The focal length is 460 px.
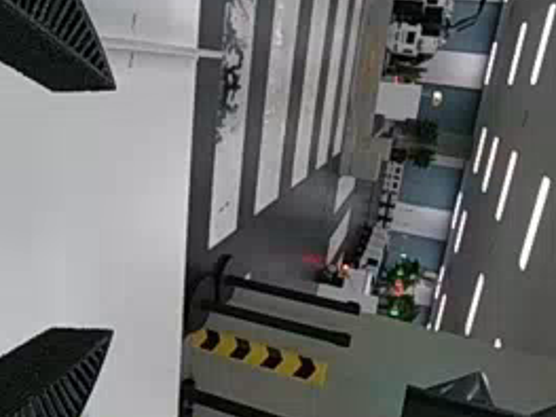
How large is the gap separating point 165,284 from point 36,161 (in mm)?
291

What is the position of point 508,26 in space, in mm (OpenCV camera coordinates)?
(5719, -4521, 11322)

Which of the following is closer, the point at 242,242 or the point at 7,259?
the point at 7,259

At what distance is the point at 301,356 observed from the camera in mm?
2517

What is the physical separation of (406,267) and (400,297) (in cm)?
82.4

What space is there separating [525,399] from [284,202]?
7.680 feet

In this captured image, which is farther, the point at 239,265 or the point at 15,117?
the point at 239,265

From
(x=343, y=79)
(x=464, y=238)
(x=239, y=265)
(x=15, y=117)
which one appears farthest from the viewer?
(x=464, y=238)

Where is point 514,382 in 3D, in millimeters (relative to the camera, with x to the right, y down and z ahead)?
(1330, 976, 2557)

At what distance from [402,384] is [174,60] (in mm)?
2369

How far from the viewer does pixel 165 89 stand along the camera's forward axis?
533 mm

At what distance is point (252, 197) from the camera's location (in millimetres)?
3216

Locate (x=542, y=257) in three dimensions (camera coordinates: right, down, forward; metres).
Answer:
(3.098, 0.572, 5.350)

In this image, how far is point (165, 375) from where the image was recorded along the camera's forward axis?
68.5 cm

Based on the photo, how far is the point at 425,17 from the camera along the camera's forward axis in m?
8.725

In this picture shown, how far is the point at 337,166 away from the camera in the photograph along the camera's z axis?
6.475 m

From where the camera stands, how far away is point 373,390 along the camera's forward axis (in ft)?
7.879

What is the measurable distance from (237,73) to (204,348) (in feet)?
5.175

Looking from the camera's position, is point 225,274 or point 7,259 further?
point 225,274

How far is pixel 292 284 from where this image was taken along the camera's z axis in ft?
16.782

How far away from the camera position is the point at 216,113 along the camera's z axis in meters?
2.414

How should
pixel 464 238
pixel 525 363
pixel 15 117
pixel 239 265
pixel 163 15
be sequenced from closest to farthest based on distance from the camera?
pixel 15 117 < pixel 163 15 < pixel 525 363 < pixel 239 265 < pixel 464 238

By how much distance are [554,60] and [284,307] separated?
19.413ft
